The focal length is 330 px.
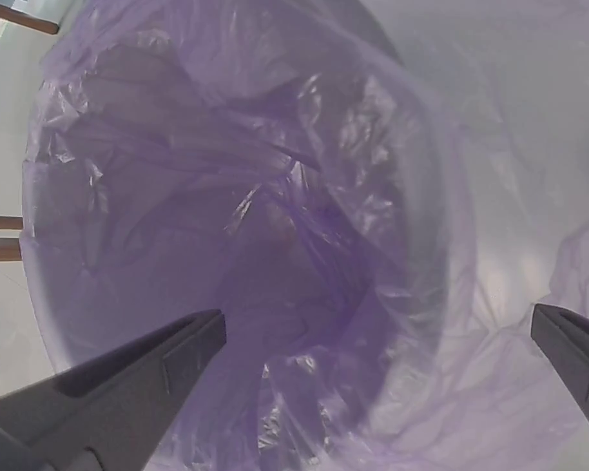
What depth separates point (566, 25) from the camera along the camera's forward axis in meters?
0.201

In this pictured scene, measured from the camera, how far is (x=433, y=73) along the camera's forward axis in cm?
24.7

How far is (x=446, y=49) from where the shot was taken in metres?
0.242

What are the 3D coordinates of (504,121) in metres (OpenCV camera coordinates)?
(0.173, -0.090, 0.228)

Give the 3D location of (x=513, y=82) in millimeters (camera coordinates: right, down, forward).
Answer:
(188, -128, 226)

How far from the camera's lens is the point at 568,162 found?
0.686ft

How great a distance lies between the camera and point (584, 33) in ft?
0.637

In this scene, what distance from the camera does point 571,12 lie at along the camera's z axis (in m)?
0.194

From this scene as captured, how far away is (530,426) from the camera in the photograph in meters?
0.266

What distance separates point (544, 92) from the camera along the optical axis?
22.1 cm

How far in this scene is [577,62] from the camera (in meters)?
0.204
